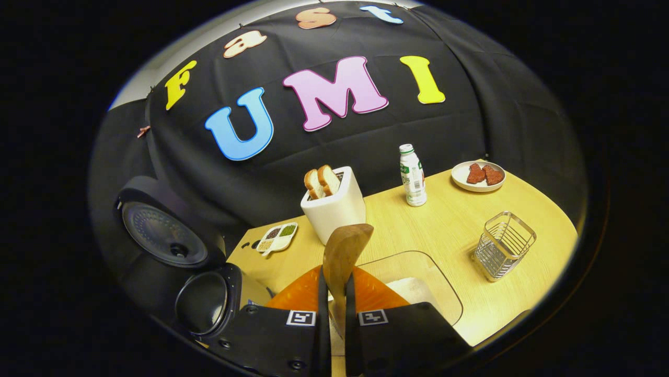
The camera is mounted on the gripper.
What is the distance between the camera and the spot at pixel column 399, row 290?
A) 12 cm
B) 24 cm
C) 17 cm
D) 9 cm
B) 24 cm
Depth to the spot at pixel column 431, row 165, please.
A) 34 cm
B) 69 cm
B) 69 cm
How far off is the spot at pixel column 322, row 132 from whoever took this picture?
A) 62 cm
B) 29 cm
A) 62 cm
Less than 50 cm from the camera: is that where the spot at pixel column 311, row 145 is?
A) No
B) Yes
A) No
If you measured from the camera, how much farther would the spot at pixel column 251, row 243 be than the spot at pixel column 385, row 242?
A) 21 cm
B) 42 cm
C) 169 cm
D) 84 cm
A) 21 cm
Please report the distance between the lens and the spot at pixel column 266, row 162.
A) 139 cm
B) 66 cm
B) 66 cm
